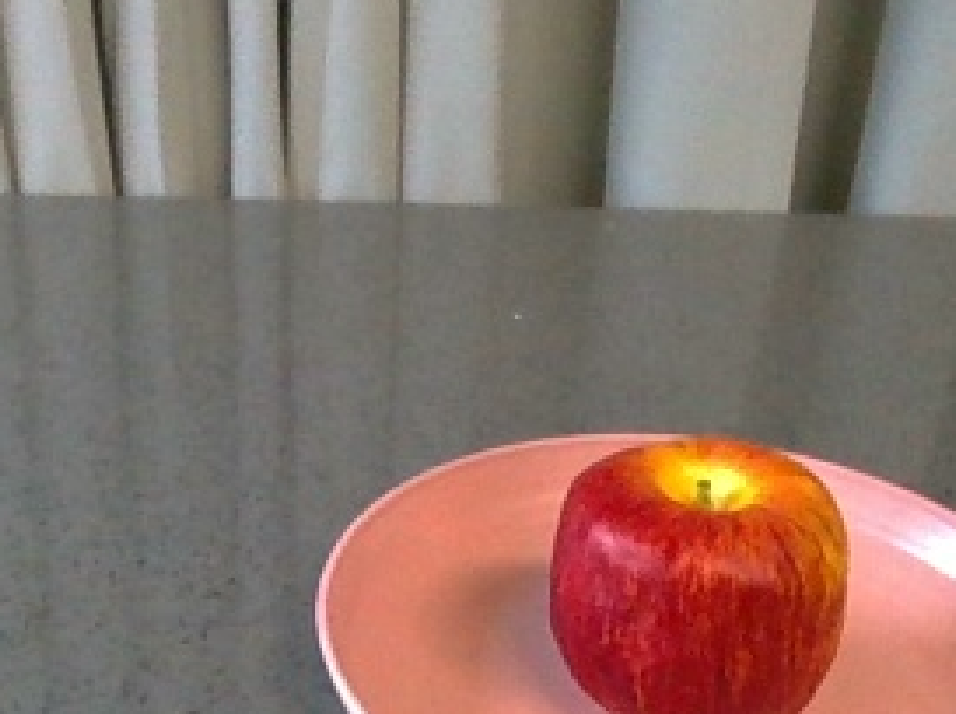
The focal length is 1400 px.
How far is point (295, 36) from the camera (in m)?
0.688
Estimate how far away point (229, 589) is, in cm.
40.4
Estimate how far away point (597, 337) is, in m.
0.580
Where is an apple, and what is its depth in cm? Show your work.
Position in the image: (702, 551)
Edge pixels: (551, 595), (845, 595)
Apparent span = 845 - 551 = 294 px
Actual span ≈ 6.6 cm
Depth = focal length · actual span / apparent span = 1400 · 6.6 / 294 = 31.4 cm
